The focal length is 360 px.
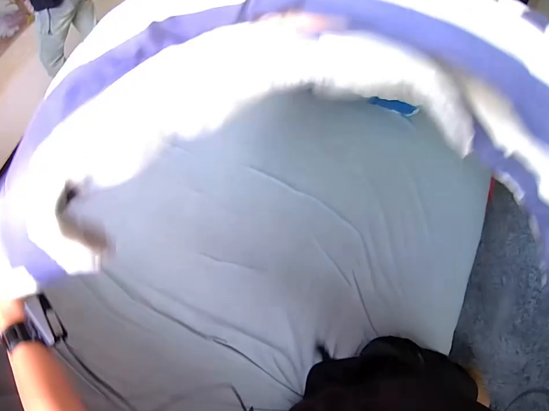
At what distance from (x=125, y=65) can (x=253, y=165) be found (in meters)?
0.754

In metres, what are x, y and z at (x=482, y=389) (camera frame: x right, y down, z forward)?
(0.698, 0.553, 0.894)

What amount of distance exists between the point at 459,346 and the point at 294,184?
3.186ft

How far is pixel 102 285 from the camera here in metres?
1.041

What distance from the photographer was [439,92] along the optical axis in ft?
0.992

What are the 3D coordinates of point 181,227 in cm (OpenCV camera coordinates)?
(-29.4, 6.5, 110.1)

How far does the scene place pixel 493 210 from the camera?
1427mm

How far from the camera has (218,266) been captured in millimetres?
1048

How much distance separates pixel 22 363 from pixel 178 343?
633 millimetres

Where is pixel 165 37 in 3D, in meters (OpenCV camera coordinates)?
(-0.128, -0.216, 0.395)

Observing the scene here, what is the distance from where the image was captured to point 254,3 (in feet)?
1.092

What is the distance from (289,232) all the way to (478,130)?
684mm

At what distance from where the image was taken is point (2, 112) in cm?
145.5

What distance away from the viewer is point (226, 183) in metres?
1.131

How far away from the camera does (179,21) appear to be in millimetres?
360

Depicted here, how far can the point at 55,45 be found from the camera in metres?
1.468
